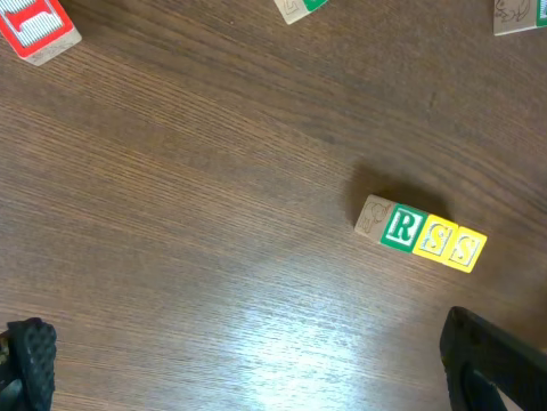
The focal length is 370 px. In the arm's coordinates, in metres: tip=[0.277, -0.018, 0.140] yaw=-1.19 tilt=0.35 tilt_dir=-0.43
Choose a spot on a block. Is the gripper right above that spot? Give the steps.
Block: pixel (34, 24)
Spot straight below the gripper: (174, 208)
Error right in the image ≈ -0.065 m
Error up in the image ≈ 0.098 m
Image right, in the arm's axes = (cos(yaw), sin(yaw)) = (cos(-1.19), sin(-1.19)) = (0.372, -0.928)
Image up, in the arm's axes = (-sin(yaw), cos(yaw)) = (0.928, 0.372)
Move = error right × image right + error up × image up = -0.065 × (0.372, -0.928) + 0.098 × (0.928, 0.372) = (0.067, 0.097) m
Target = tip + move = (0.277, -0.018) + (0.067, 0.097) = (0.344, 0.079) m
Distance to move = √(0.067² + 0.097²) = 0.118 m
Lined up (within 0.02 m)? 0.118 ≥ 0.02, so no
